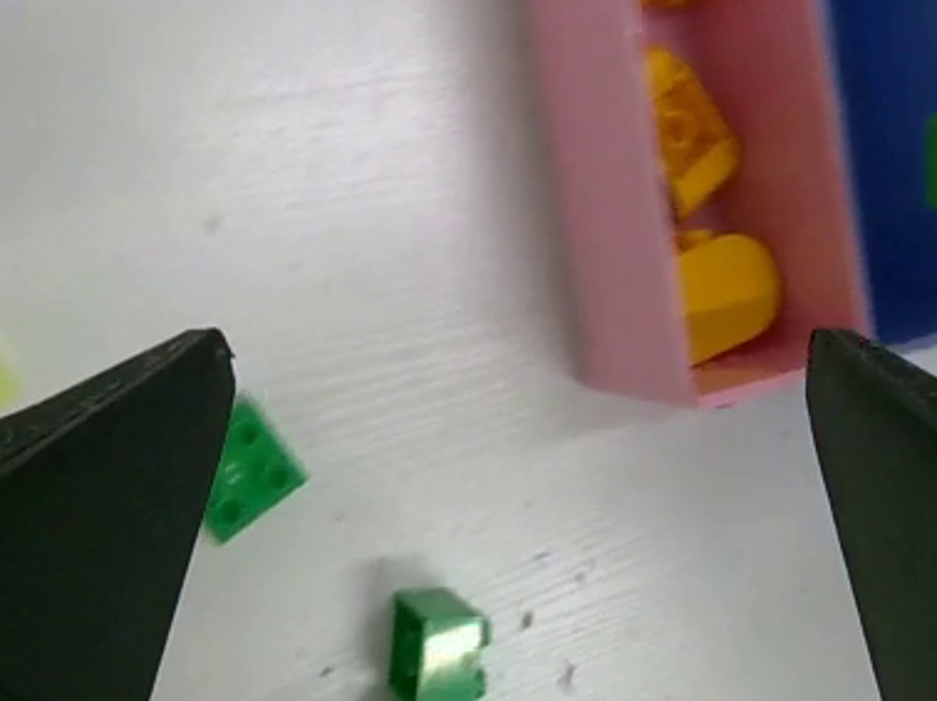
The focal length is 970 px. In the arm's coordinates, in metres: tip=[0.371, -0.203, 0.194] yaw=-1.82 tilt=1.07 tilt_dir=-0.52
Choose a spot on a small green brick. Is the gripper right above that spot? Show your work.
Small green brick: pixel (259, 471)
Going straight down, the gripper lands at: (290, 357)
Error right in the image ~ -0.012 m
Error up in the image ~ -0.034 m
Image right, in the arm's axes = (cos(yaw), sin(yaw)) = (cos(-1.82), sin(-1.82)) = (-0.247, -0.969)
Image up, in the arm's axes = (-sin(yaw), cos(yaw)) = (0.969, -0.247)
Move = error right * image right + error up * image up = -0.012 * (-0.247, -0.969) + (-0.034) * (0.969, -0.247) = (-0.030, 0.020) m
New position = tip + move = (0.371, -0.203) + (-0.030, 0.020) = (0.341, -0.183) m
Length of the move = sqrt((-0.030)**2 + 0.020**2) = 0.036 m
Lined up (within 0.02 m)? 0.036 >= 0.02, so no
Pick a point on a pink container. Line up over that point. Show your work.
Pink container: pixel (754, 43)
Going straight down, the gripper lands at: (290, 357)
Error right in the image ~ 0.154 m
Error up in the image ~ 0.110 m
Image right, in the arm's axes = (cos(yaw), sin(yaw)) = (cos(-1.82), sin(-1.82)) = (-0.247, -0.969)
Image up, in the arm's axes = (-sin(yaw), cos(yaw)) = (0.969, -0.247)
Move = error right * image right + error up * image up = 0.154 * (-0.247, -0.969) + 0.110 * (0.969, -0.247) = (0.069, -0.176) m
New position = tip + move = (0.371, -0.203) + (0.069, -0.176) = (0.440, -0.379) m
Length of the move = sqrt(0.069**2 + (-0.176)**2) = 0.189 m
Lined up already (within 0.02 m)? 0.189 >= 0.02, so no
